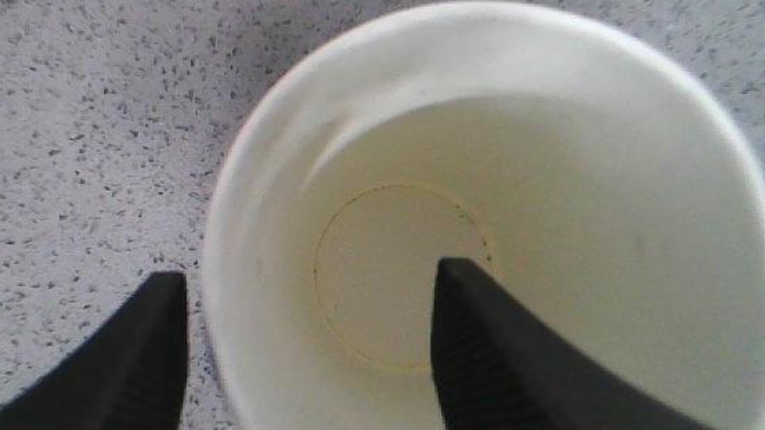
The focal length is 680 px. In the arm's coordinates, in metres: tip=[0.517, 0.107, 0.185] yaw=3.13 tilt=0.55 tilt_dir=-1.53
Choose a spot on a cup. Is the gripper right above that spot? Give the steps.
Cup: pixel (520, 138)
Going straight down, the gripper lands at: (310, 284)
Offset right in the picture ≈ 0.048 m
Offset up in the picture ≈ 0.036 m
Picture right, in the arm's axes = (cos(yaw), sin(yaw)) = (cos(3.13), sin(3.13)) = (-1.000, 0.012)
Picture up, in the arm's axes = (-sin(yaw), cos(yaw)) = (-0.012, -1.000)
Move = offset right × picture right + offset up × picture up = 0.048 × (-1.000, 0.012) + 0.036 × (-0.012, -1.000) = (-0.048, -0.035) m
New position = tip + move = (0.517, 0.107) + (-0.048, -0.035) = (0.469, 0.072) m
Distance to move = √((-0.048)² + (-0.035)²) = 0.059 m
Lined up (within 0.02 m)? 0.059 ≥ 0.02, so no
